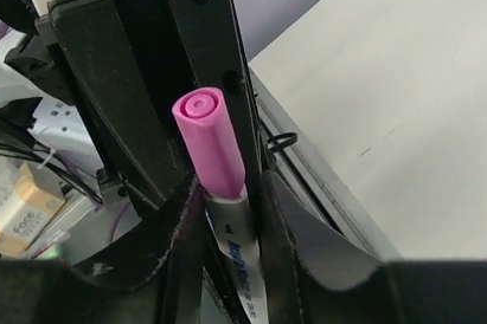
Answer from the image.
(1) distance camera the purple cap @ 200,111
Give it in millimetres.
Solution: around 113 mm
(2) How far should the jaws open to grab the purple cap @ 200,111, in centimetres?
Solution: around 1.2 cm
